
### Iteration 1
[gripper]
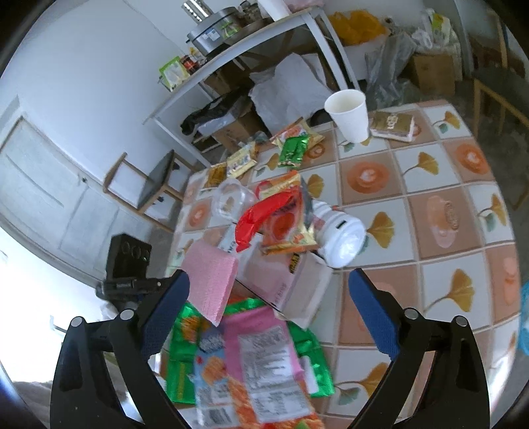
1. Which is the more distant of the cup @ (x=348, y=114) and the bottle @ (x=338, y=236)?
the cup
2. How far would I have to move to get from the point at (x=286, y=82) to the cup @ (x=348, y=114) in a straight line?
44 inches

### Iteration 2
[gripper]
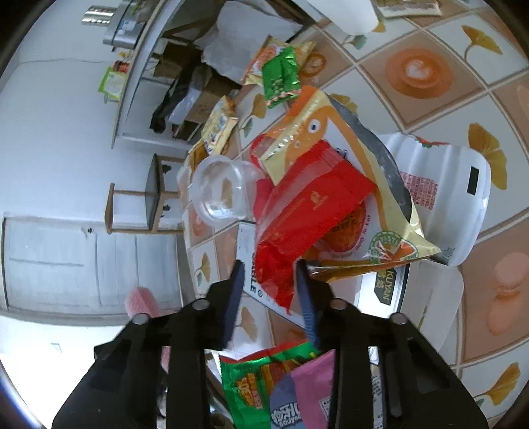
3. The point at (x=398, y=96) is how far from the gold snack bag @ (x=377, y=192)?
5 inches
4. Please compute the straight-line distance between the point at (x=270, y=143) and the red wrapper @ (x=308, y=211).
3 inches
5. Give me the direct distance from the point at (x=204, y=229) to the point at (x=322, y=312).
12 inches
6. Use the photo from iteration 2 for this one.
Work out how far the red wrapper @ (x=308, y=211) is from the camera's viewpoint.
4 inches

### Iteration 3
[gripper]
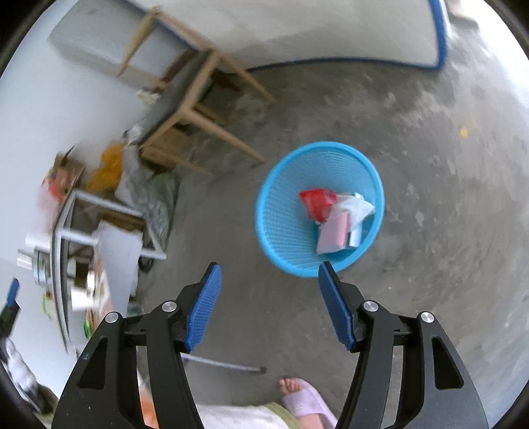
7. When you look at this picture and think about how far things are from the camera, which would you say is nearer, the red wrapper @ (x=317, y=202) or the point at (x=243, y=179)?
the red wrapper @ (x=317, y=202)

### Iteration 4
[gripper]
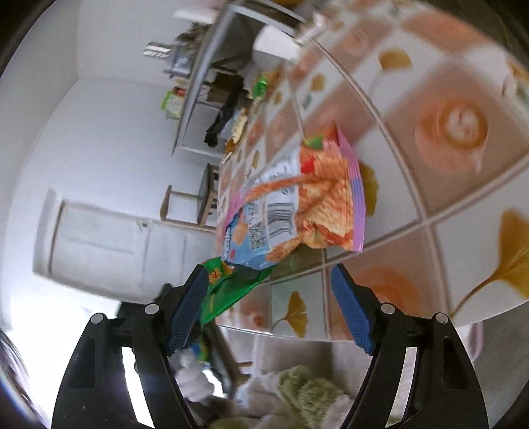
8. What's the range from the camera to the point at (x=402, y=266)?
4 inches

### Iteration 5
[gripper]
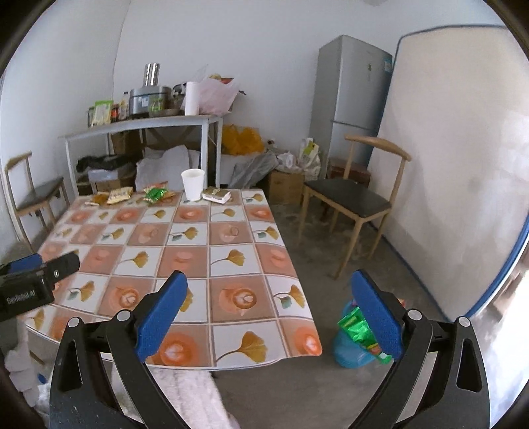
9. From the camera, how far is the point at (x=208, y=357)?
8 inches
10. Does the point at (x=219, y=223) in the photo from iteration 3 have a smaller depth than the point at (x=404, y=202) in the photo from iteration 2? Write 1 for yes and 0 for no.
0
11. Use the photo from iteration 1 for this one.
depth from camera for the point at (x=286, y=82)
44 inches

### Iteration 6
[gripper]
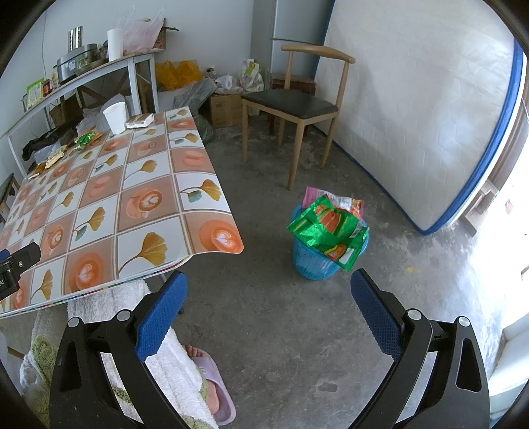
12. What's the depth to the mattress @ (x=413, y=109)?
30 inches
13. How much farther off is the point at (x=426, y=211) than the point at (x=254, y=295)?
8 inches
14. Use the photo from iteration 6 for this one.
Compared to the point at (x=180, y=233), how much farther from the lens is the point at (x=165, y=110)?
45 inches
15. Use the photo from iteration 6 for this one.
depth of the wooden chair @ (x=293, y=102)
33 inches
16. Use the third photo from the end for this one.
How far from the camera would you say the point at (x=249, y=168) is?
17 inches
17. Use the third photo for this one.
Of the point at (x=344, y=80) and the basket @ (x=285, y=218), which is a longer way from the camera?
the point at (x=344, y=80)
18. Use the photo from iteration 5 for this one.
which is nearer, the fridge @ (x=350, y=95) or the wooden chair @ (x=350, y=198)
the wooden chair
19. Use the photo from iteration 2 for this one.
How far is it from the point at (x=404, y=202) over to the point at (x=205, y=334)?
4 inches
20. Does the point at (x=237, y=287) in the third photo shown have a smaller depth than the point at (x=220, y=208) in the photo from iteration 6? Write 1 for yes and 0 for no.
0
